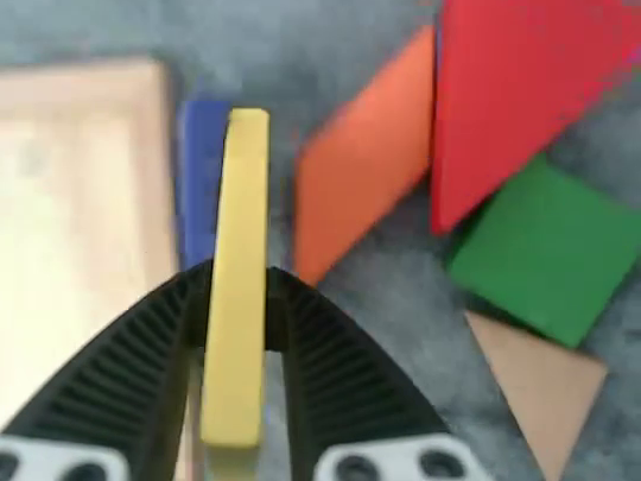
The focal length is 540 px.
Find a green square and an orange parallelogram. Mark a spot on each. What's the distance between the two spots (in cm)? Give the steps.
Green square: at (547, 250), depth ≈ 13.7 cm
Orange parallelogram: at (362, 172), depth ≈ 14.1 cm
Gap in the image plane ≈ 5.0 cm
Depth gap = 14.1 − 13.7 = 0.4 cm
Total distance = √(gap in the image plane² + depth gap²) = √(5.0² + 0.4²) = 5.0 cm
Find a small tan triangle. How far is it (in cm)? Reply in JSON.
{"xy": [540, 380], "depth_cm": 13.8}
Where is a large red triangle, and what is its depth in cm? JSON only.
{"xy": [511, 54], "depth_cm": 13.2}
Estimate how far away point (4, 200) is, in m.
0.169
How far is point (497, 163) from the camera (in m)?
0.131
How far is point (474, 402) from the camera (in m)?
0.146
